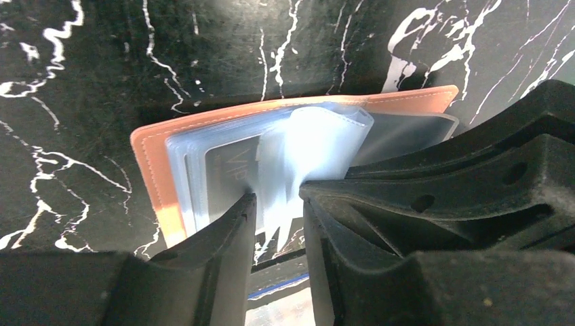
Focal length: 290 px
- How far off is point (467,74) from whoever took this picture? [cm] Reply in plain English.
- In this image, the depth of point (467,74) is roughly 16.1 cm.
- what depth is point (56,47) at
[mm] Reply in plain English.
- Measured from the camera, point (56,47) is 79 mm away.
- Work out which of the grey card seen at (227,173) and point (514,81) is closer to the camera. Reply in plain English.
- Of the grey card seen at (227,173) and point (514,81), the lower depth value goes to the grey card seen at (227,173).
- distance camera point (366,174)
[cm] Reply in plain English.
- The depth of point (366,174) is 14.7 cm.
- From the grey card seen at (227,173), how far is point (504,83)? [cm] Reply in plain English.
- The estimated distance from point (504,83) to the grey card seen at (227,173) is 18.3 cm.
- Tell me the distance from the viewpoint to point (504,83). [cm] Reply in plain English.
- Point (504,83) appears at a camera distance of 18.5 cm.
